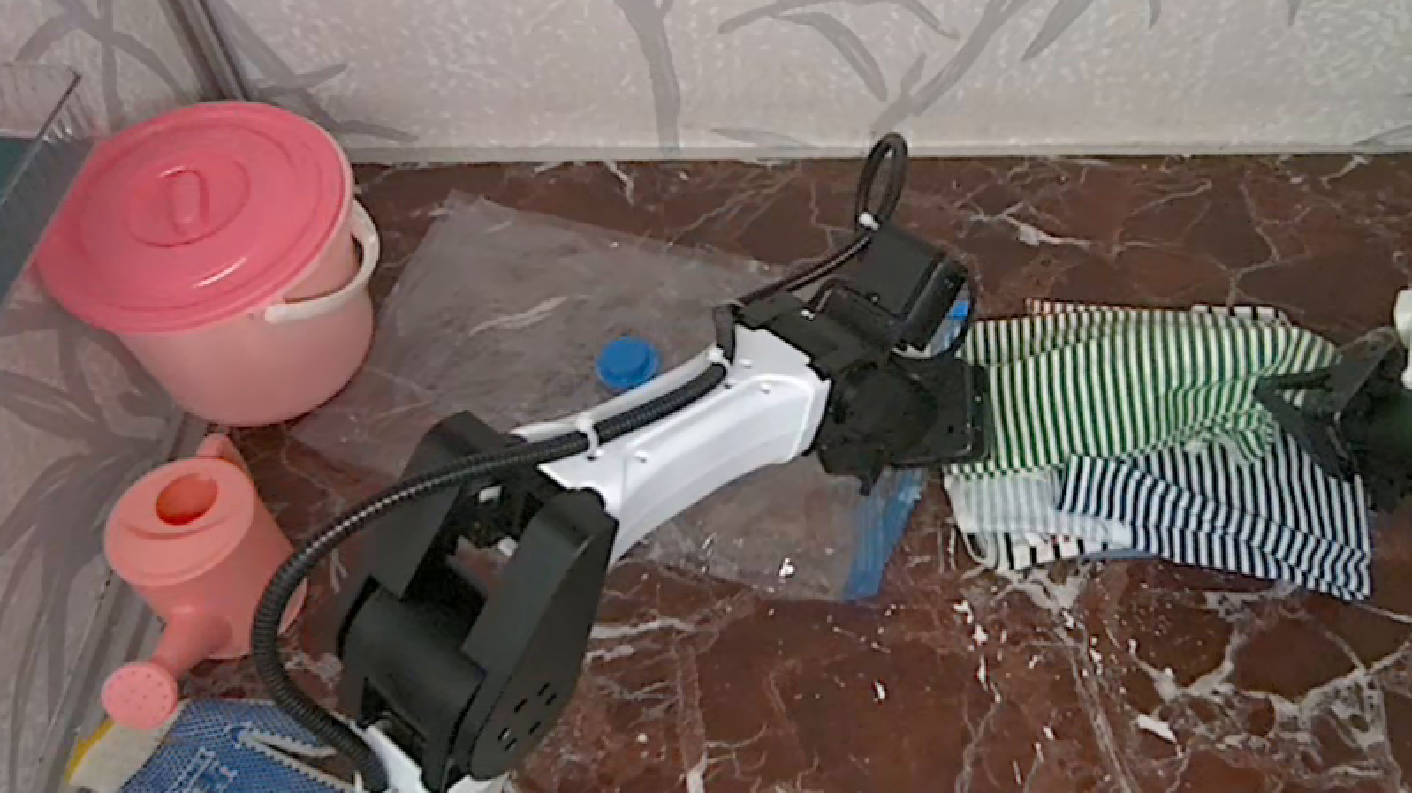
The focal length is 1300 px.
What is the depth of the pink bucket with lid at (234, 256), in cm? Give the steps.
Actual span: about 22.5 cm
Opposite edges: (137, 372), (331, 141)
Span in the image = sqrt((331 - 137)^2 + (372 - 141)^2) = 302 px
Distance = focal length * actual span / span in the image = 1300 * 22.5 / 302 = 96.9 cm
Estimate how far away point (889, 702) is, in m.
0.90
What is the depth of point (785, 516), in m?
0.97
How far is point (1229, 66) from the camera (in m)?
1.21
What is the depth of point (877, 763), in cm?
87.3
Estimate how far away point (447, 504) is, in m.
0.53
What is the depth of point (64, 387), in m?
0.97
